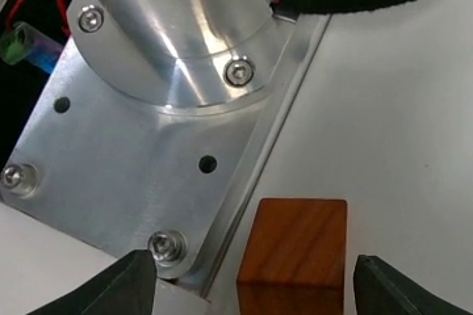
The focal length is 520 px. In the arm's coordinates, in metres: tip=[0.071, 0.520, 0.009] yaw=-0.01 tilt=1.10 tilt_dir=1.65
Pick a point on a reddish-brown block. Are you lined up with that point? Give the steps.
Reddish-brown block: at (292, 276)
Spot straight below the gripper: (249, 272)
Offset right in the image ≈ 0.013 m
Offset up in the image ≈ -0.002 m
Image right, in the arm's axes = (cos(yaw), sin(yaw)) = (cos(-0.01), sin(-0.01)) = (1.000, -0.010)
Image up, in the arm's axes = (-sin(yaw), cos(yaw)) = (0.010, 1.000)
Move = offset right × image right + offset up × image up = 0.013 × (1.000, -0.010) + (-0.002) × (0.010, 1.000) = (0.013, -0.002) m
Goal = tip + move = (0.071, 0.520) + (0.013, -0.002) = (0.084, 0.518) m
Length of the move = √(0.013² + (-0.002)²) = 0.013 m
Lined up (within 0.02 m)? 0.013 < 0.02, so yes
